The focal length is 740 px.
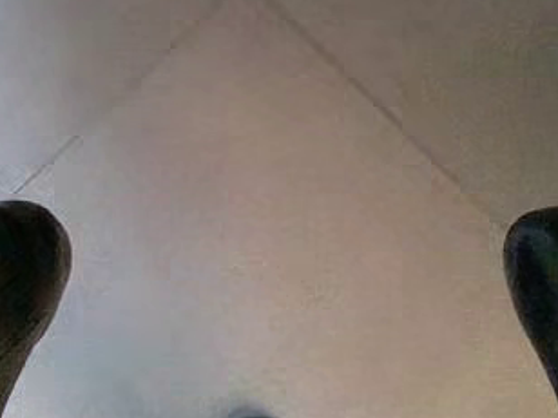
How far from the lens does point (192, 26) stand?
0.671 meters

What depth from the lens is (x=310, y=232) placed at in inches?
25.82

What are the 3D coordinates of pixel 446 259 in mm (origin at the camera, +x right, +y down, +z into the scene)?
(145, 43, 646)

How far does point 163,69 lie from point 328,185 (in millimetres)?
188

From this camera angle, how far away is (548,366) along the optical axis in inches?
3.88

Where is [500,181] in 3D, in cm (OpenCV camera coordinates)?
(19.3, -2.5, 64.7)

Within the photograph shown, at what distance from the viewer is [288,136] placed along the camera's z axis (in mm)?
661

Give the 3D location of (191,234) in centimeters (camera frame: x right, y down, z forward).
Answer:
(-8.1, 2.3, 65.9)

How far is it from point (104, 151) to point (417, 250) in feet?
0.982

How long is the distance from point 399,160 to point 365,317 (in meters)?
0.142

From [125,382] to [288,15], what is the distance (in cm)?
36.6

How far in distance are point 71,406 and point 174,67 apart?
0.322 metres

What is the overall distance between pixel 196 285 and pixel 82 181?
5.68 inches

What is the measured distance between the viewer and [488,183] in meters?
0.648

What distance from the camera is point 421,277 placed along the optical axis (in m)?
0.647

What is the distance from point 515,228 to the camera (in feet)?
0.337

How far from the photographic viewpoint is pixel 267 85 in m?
0.664

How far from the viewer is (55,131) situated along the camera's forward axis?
26.46 inches
